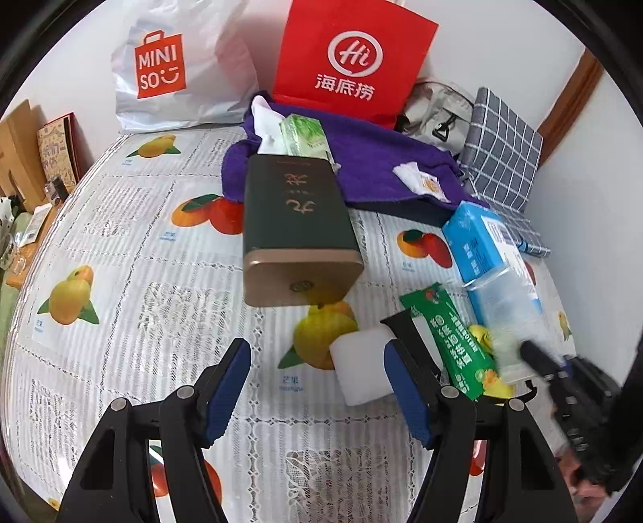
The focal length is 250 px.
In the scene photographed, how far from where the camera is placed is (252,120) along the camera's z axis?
264 mm

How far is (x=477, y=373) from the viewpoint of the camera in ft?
0.593

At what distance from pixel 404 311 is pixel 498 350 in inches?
4.06

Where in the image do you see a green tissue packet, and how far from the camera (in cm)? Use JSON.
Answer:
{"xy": [305, 134], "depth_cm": 24.5}

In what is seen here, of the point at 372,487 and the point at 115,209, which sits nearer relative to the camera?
the point at 372,487

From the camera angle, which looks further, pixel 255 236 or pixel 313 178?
pixel 313 178

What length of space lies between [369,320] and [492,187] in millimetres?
428

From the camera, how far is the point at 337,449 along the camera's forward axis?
0.148 meters

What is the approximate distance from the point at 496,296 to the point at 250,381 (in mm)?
219

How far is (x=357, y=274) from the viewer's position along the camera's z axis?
17.2 cm

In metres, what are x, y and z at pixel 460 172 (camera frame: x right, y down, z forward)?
(0.259, -0.194, 0.363)

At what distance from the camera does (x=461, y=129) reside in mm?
351

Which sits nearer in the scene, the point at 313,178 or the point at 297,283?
the point at 297,283

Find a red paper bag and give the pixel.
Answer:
(349, 60)

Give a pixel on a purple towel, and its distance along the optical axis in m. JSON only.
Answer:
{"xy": [373, 160], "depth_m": 0.346}

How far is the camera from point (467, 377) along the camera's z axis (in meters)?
0.181

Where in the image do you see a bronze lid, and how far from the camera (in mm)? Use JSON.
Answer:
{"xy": [301, 278], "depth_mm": 163}

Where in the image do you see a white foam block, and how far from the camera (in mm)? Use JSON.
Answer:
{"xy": [361, 369], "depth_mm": 154}

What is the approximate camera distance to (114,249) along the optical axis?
0.179 meters

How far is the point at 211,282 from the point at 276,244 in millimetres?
79

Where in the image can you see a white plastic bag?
(176,68)

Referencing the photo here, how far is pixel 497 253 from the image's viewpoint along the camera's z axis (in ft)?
0.728

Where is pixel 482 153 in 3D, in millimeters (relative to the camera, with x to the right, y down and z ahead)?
(299, -229, 331)
